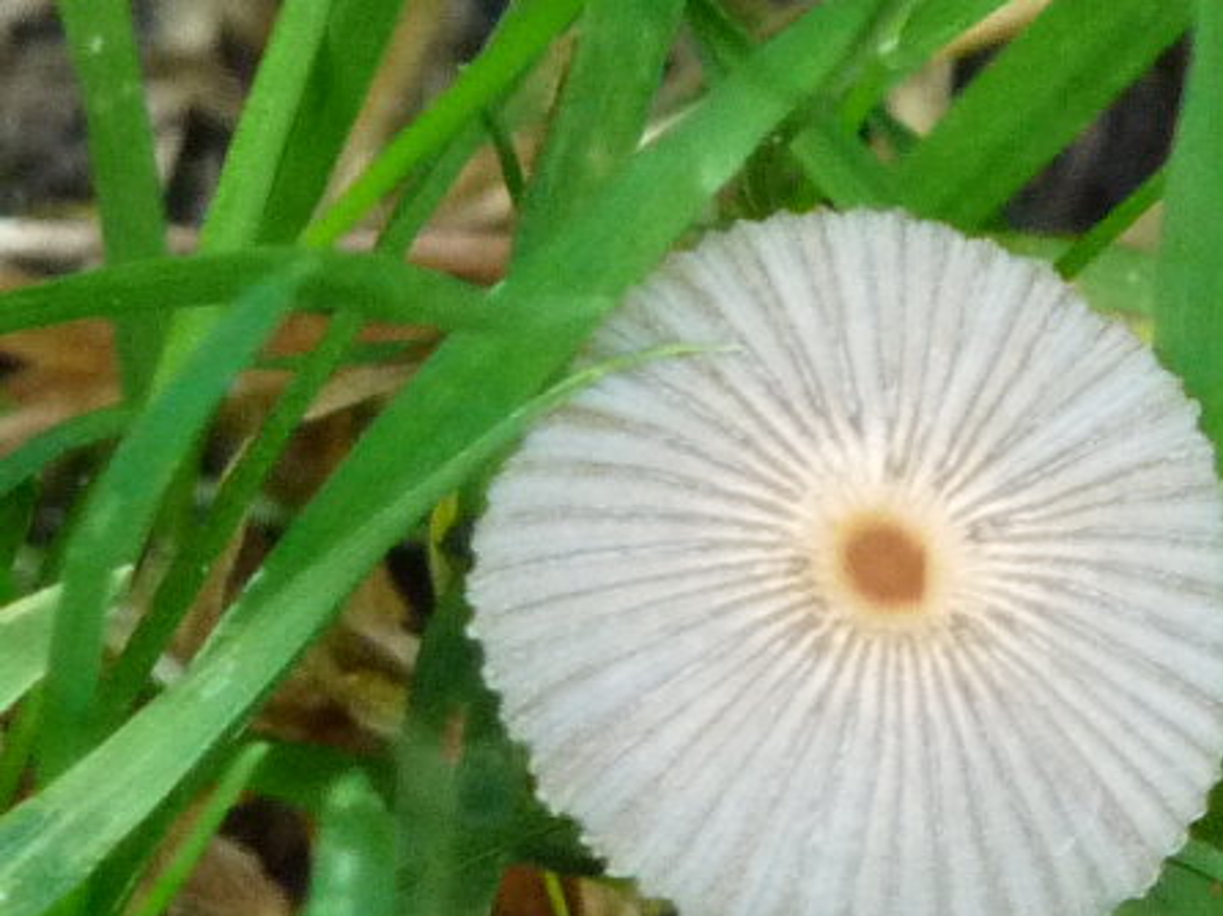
The direct distance between the mushroom at (870, 601) and the green grass blade at (267, 448) works out to 1.8 centimeters.
A gripper closing on the mushroom at (870, 601) needs an opening of about 1.9 centimeters.
The camera depth at the mushroom at (870, 601) is 8.2 centimeters.
